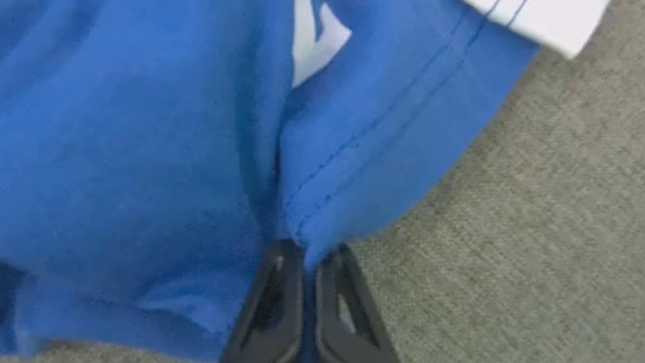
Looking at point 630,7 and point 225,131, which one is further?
point 630,7

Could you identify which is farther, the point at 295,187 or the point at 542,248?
the point at 542,248

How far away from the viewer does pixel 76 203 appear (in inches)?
3.78

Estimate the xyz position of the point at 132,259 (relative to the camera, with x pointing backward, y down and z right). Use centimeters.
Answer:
(-10.3, 1.4, -3.4)

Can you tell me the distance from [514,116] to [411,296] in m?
0.05

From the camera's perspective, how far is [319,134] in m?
0.11

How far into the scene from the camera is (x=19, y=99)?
105 mm

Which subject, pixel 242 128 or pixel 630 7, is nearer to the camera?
pixel 242 128

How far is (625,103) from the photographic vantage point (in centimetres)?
14.7

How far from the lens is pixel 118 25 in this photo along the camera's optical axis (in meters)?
0.10

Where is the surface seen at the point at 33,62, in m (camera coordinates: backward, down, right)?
(-0.110, -0.023, -0.056)

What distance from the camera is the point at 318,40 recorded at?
0.388 ft

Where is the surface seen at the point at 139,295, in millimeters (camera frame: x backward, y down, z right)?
(-108, 21, -34)

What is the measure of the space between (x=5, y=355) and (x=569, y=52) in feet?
0.46

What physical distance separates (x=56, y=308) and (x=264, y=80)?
5.9 centimetres

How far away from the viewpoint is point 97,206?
97mm

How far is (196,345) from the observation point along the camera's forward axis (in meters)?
0.12

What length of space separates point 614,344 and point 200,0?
0.12 m

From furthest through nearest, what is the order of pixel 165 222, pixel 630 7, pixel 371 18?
pixel 630 7
pixel 371 18
pixel 165 222

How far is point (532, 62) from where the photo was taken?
0.471 ft

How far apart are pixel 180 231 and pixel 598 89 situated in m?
0.11

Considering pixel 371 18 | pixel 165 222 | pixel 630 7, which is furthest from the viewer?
pixel 630 7
